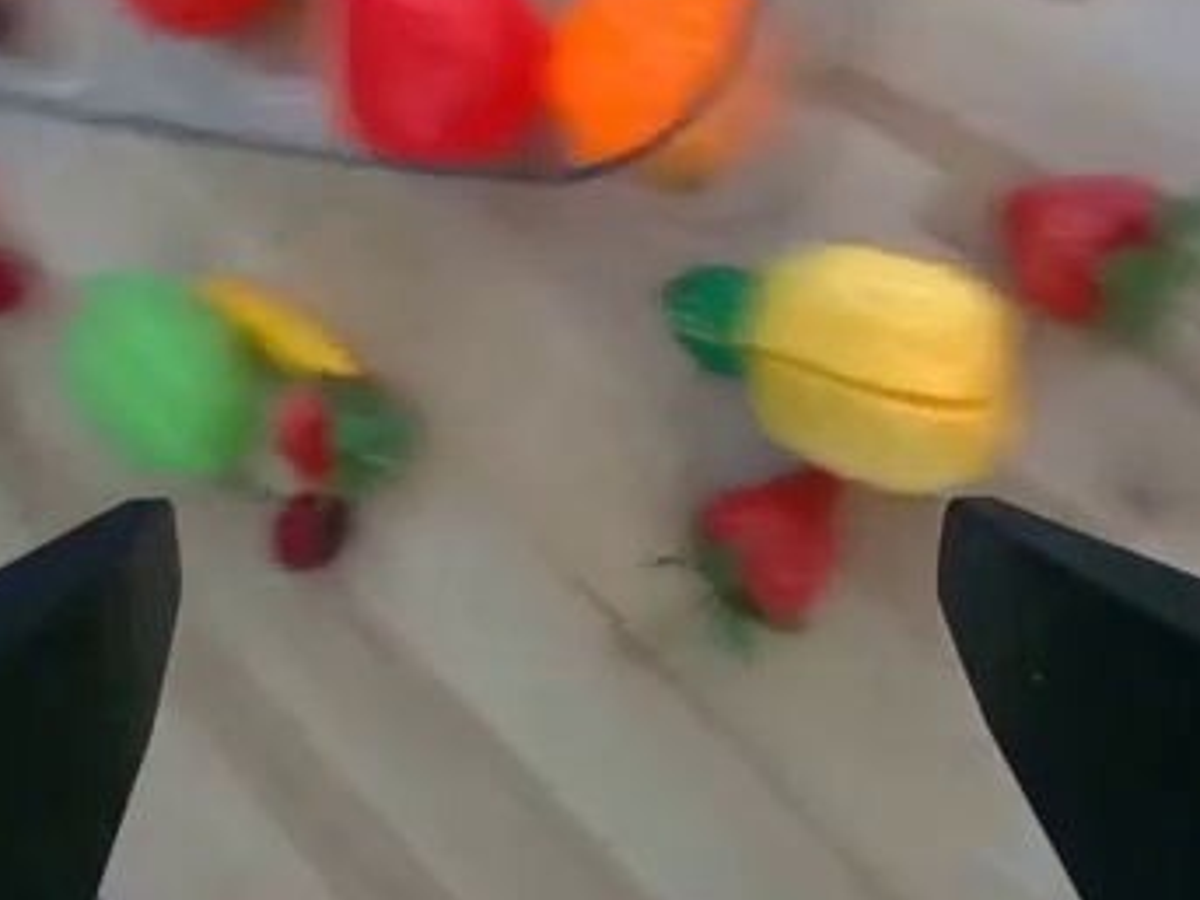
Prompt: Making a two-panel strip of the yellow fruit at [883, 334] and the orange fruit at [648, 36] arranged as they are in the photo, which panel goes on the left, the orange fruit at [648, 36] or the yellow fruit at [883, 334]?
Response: The orange fruit

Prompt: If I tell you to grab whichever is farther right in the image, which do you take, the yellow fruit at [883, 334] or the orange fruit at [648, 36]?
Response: The yellow fruit

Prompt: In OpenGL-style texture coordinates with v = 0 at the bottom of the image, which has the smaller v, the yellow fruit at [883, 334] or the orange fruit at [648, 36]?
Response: The yellow fruit

